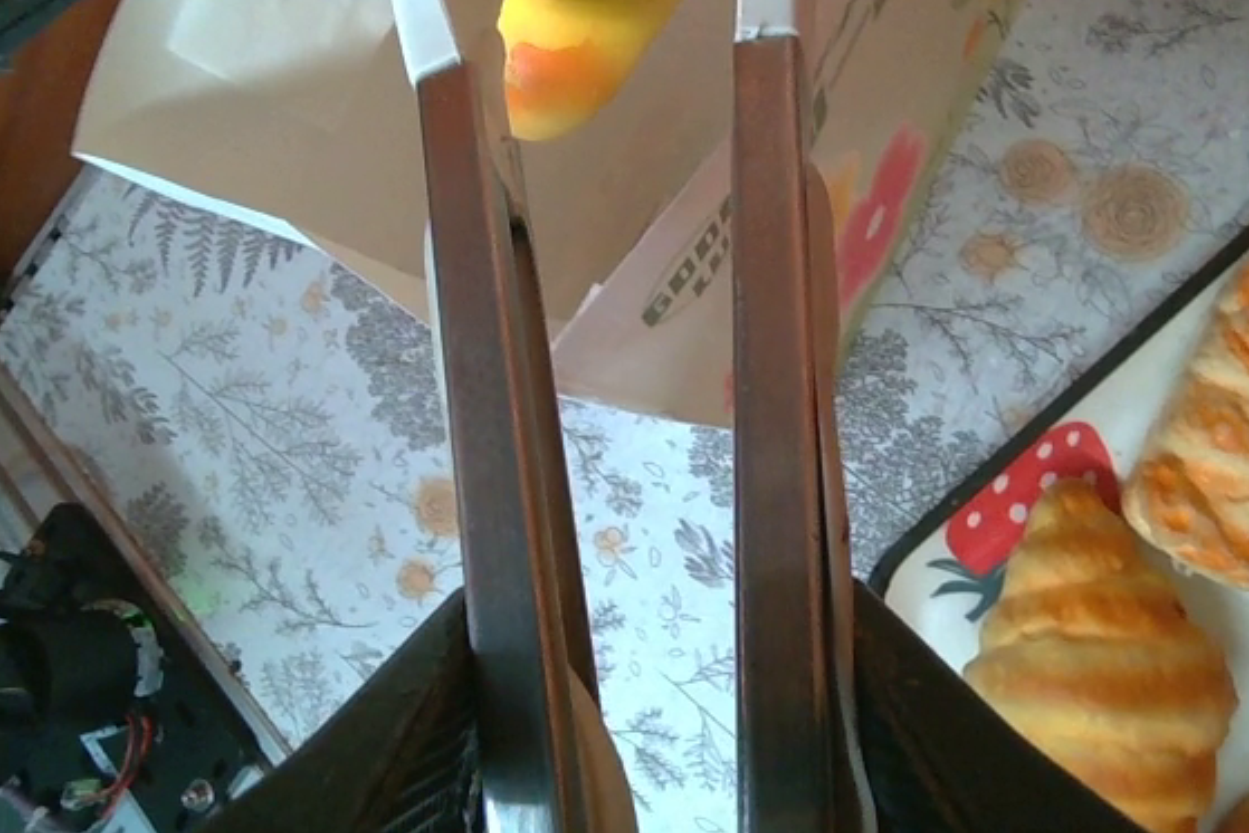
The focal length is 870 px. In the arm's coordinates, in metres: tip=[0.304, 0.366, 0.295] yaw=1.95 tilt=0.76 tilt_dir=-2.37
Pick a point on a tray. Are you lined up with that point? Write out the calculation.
Tray: pixel (939, 575)
Where the gripper would land if lowered vertically: (656, 623)
Offset right in the picture: about 0.019 m
Offset up in the picture: about -0.010 m, after correcting for the viewing angle (in raw pixels, the point is above the landing spot)
Picture right, in the arm's axes = (cos(yaw), sin(yaw)) = (cos(1.95), sin(1.95)) = (-0.370, 0.929)
Picture up, in the arm's axes = (-sin(yaw), cos(yaw)) = (-0.929, -0.370)
Move = offset right * picture right + offset up * picture up = 0.019 * (-0.370, 0.929) + (-0.010) * (-0.929, -0.370) = (0.002, 0.021) m
New position = tip + move = (0.304, 0.366) + (0.002, 0.021) = (0.306, 0.387) m
Distance to move = sqrt(0.002^2 + 0.021^2) = 0.021 m
Lined up (within 0.02 m)? 0.021 >= 0.02, so no
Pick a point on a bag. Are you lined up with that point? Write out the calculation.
Bag: pixel (249, 94)
Where the gripper would land if lowered vertically: (656, 623)
Offset right in the picture: about -0.102 m
Offset up in the picture: about 0.101 m
Picture right, in the arm's axes = (cos(yaw), sin(yaw)) = (cos(1.95), sin(1.95)) = (-0.370, 0.929)
Picture up, in the arm's axes = (-sin(yaw), cos(yaw)) = (-0.929, -0.370)
Move = offset right * picture right + offset up * picture up = -0.102 * (-0.370, 0.929) + 0.101 * (-0.929, -0.370) = (-0.056, -0.132) m
New position = tip + move = (0.304, 0.366) + (-0.056, -0.132) = (0.248, 0.234) m
Distance to move = sqrt((-0.056)^2 + (-0.132)^2) = 0.143 m
Lined up (within 0.02 m)? 0.143 >= 0.02, so no
